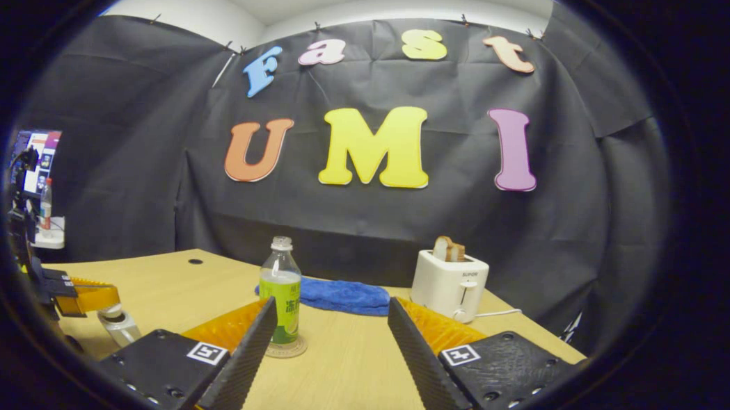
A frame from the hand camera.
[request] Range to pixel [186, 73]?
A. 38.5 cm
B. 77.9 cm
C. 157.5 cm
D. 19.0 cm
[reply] B
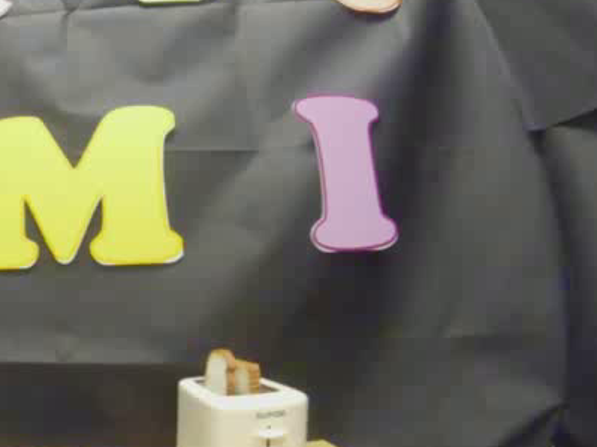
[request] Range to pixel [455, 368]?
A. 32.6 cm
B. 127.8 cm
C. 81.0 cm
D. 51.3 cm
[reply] C
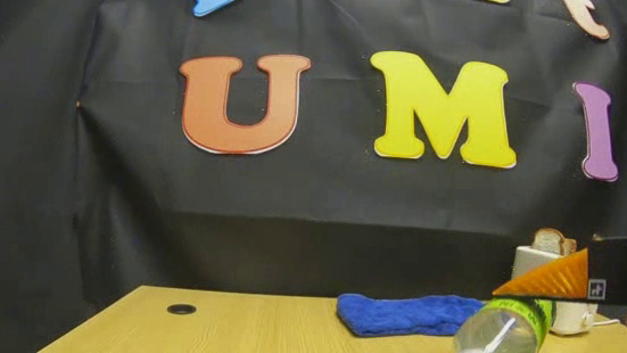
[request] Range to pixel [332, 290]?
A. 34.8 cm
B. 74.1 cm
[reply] B
